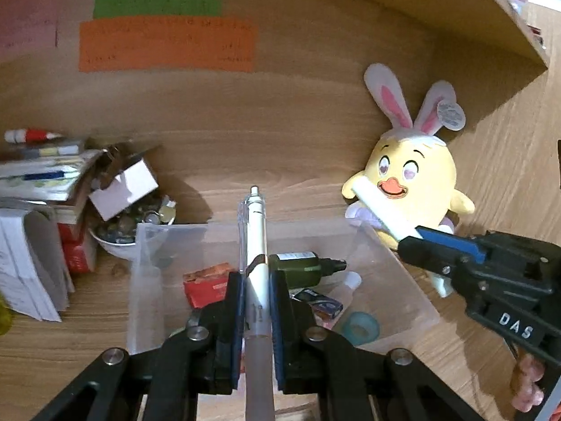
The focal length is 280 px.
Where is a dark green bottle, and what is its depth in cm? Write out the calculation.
Pixel: (304, 269)
Opposite edges: (306, 251), (309, 287)
Size in pixels = √((309 − 306)² + (287 − 251)²) = 36 px
Actual size ≈ 4.0 cm
Distance = focal length × actual size ÷ size in pixels = 280 × 4.0 ÷ 36 = 31.1 cm
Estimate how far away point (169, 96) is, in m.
0.295
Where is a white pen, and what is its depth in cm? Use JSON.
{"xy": [257, 331], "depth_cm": 10.2}
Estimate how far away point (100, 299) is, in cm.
25.6
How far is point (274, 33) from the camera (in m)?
0.286
